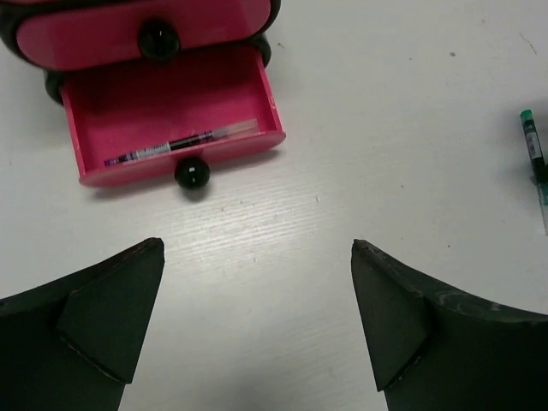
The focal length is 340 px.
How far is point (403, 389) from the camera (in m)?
0.09
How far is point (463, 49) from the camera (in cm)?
39.7
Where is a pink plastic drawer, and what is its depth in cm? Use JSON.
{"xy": [132, 106], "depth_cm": 31.7}
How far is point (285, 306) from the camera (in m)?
0.29
